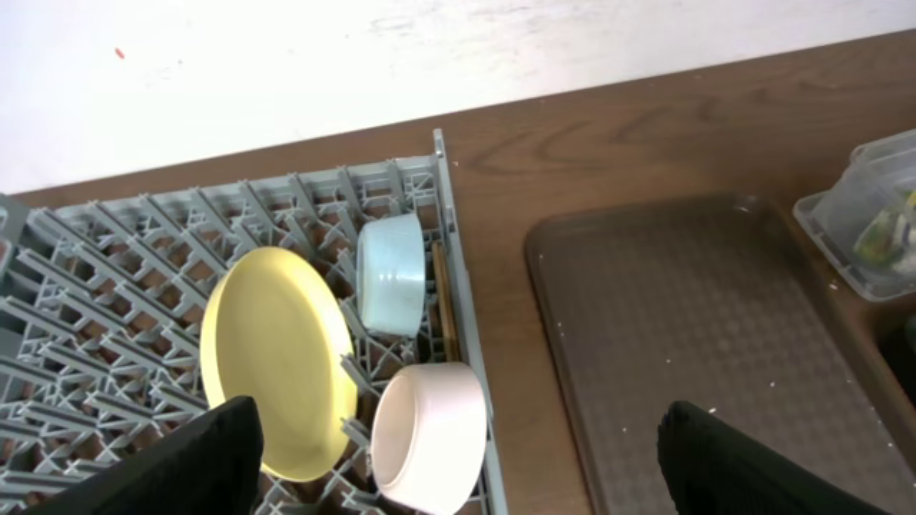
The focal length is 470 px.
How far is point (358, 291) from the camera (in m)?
0.43
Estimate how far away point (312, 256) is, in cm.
52.9
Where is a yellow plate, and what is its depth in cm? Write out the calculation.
Location: (275, 336)
Opposite edges: (265, 247), (288, 478)
Apparent span = √((288 - 265)² + (478 - 247)²) = 232 px
Real span ≈ 17.9 cm
Depth = focal length × real span / apparent span = 470 × 17.9 / 232 = 36.3 cm
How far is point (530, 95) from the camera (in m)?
0.67
